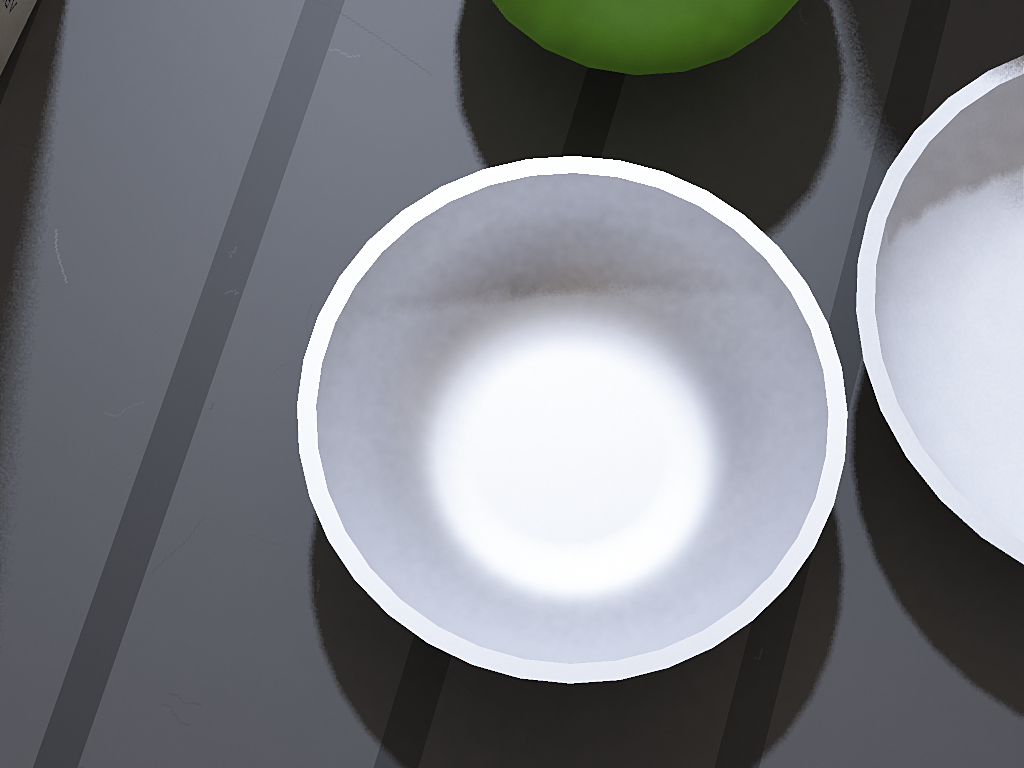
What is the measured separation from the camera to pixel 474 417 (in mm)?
352

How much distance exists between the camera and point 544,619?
33.6 cm

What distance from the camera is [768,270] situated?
0.34 metres

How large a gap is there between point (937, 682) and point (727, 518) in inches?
1.73

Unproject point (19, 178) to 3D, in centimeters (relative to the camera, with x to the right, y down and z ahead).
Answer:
(-8.8, -3.7, 37.0)

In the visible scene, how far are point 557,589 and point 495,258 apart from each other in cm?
5.7

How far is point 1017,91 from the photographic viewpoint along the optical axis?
35.1 cm

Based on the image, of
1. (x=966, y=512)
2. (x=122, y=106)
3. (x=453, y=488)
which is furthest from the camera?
(x=122, y=106)

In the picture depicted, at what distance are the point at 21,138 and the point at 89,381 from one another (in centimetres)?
4.8

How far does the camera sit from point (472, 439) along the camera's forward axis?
35.1 cm

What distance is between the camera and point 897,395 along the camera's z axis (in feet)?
1.10

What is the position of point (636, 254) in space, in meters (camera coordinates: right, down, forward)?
(0.021, -0.022, 0.352)

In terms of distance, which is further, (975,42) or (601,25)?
(975,42)

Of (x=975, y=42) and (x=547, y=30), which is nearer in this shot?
(x=547, y=30)

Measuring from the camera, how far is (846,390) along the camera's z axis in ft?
1.17

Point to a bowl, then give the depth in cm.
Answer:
[572, 419], 35.2 cm

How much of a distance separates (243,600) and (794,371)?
9.9cm

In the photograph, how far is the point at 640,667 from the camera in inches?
12.47
